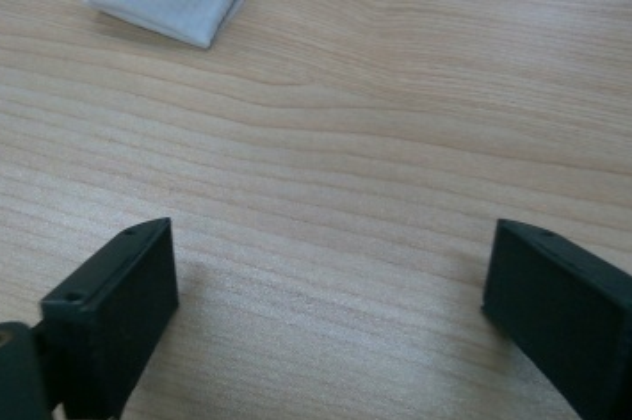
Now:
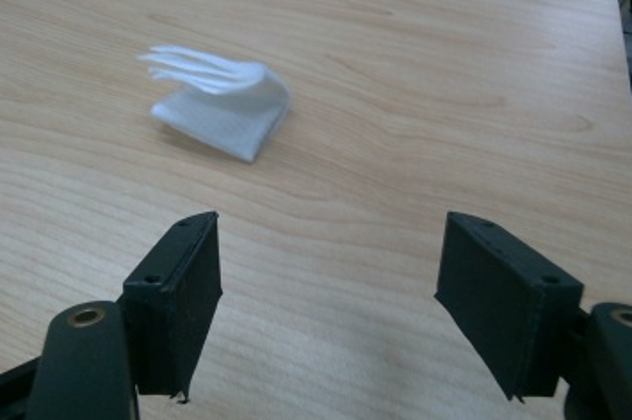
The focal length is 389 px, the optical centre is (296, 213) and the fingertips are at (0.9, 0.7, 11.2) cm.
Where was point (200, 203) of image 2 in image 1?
[147, 99]
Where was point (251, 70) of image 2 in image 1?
out of view
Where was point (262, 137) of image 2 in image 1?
[220, 19]
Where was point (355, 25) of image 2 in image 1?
out of view
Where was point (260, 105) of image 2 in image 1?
out of view
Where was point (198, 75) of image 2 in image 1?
out of view
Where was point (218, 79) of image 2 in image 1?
out of view
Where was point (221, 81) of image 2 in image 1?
out of view
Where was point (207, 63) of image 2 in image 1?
out of view
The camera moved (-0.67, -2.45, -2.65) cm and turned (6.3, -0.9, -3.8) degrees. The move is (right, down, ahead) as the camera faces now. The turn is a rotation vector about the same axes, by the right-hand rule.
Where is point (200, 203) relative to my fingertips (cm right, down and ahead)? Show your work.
Match in image 1: (147, 99)
Lens distortion: small
Without the rotation = (147, 99) rotated by (-6.3, 0.9, 3.8) degrees = (164, 136)
Parallax in y = 136 − 203 = -67 px
Pixels from centre = 136 − 213 = -77 px
Depth = (focal length × move down − pixels from centre × move ahead) / parallax = (389 × (-2.45) − (-77) × (-2.65)) / (-67) = (-953.05 − 204.05) / (-67) = -1157.1 / (-67) = 17.3 cm
Right of the camera = (x − centre x) × depth / focal length = (200 − 296) × 17.3 / 389 = -4.3 cm
Down from the camera = (y − centre y) × depth / focal length = (203 − 213) × 17.3 / 389 = -0.4 cm
Offset = (right, down, depth) − fingertips = (-4.3, -0.4, 17.3) − (0.9, 0.7, 11.2) = (-5.2, -1.1, 6.1) cm
If I closed now, would that point be between the fingertips? no
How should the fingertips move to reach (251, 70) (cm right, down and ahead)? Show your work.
Match in image 1: out of view, so can't triangulate
Depth by eye ≈ 15.7 cm
Right of the camera = (x − centre x) × depth / focal length = (251 − 296) × 15.7 / 389 = -1.8 cm
Down from the camera = (y − centre y) × depth / focal length = (70 − 213) × 15.7 / 389 = -5.8 cm
Offset = (right, down, depth) − fingertips = (-1.8, -5.8, 15.7) − (0.9, 0.7, 11.2) = (-2.7, -6.5, 4.5) cm
If I closed now, would that point be between the fingertips? no
